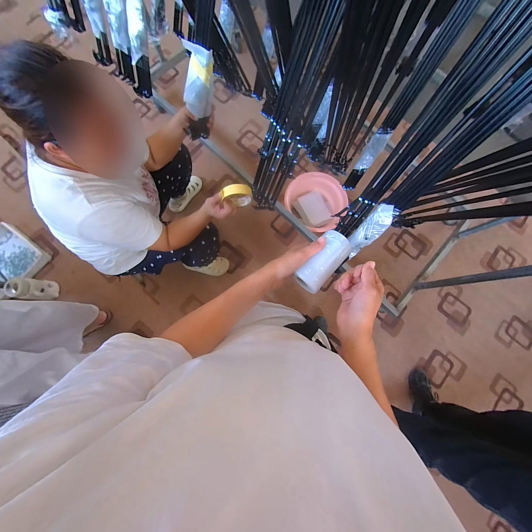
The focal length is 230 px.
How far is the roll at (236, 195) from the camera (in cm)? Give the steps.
Endpoints: (220, 195), (252, 195)
Actual span ≈ 9.5 cm
Span in the image = 252 - 220 = 32 px
Depth = focal length × actual span / span in the image = 230 × 9.5 / 32 = 68.3 cm
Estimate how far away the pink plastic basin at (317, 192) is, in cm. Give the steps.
Endpoints: (291, 181), (338, 222)
Actual span ≈ 38.3 cm
Span in the image = √((338 - 291)² + (222 - 181)²) = 62 px
Depth = focal length × actual span / span in the image = 230 × 38.3 / 62 = 142.1 cm
